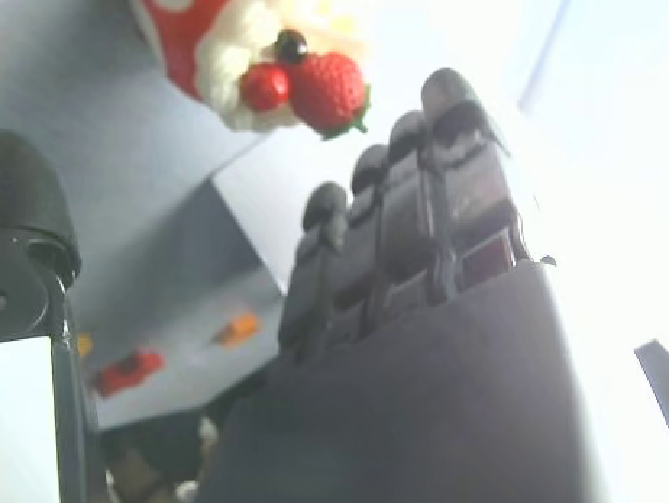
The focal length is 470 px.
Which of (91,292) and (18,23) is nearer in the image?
(18,23)

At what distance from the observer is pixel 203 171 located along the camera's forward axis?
0.243 metres

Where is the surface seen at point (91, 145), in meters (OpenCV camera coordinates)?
(-0.095, -0.042, 0.185)

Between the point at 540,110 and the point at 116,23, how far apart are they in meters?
0.375

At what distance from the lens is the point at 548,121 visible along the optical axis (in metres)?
0.426

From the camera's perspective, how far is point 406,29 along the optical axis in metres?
0.243

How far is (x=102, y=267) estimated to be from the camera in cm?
26.4

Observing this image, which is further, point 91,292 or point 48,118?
point 91,292

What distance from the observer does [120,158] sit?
20.1 centimetres

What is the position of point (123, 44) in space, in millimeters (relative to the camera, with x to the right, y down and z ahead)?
(-70, -68, 157)

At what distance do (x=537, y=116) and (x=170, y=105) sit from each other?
13.73 inches

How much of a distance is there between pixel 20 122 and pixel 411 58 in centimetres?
17.8

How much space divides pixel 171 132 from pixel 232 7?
10.1 cm

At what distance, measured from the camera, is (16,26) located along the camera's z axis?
13.2cm

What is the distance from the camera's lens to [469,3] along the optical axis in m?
0.260

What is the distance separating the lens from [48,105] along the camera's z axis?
0.159 meters

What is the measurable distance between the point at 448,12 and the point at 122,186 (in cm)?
18.7

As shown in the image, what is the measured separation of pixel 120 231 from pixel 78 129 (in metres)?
0.080

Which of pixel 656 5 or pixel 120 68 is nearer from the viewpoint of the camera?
pixel 120 68

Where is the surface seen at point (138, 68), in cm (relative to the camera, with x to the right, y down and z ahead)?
(-7.0, -6.5, 16.8)

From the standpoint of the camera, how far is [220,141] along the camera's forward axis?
0.230 m
